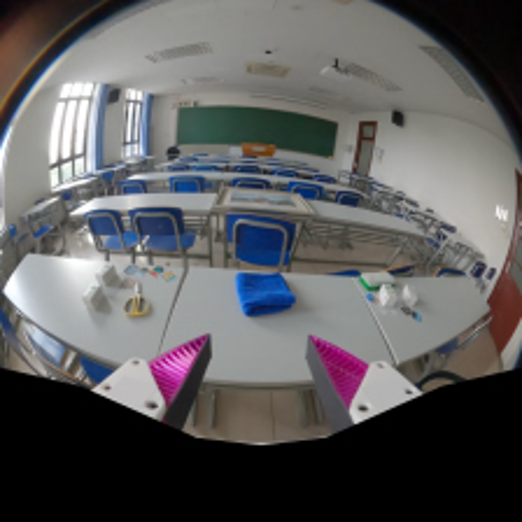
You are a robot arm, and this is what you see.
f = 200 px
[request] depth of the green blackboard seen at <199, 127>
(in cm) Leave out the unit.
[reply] 543.4
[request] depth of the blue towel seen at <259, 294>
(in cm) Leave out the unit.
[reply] 56.5
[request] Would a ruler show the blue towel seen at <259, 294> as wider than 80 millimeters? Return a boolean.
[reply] true
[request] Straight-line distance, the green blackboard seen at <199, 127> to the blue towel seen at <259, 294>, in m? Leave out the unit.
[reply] 6.929
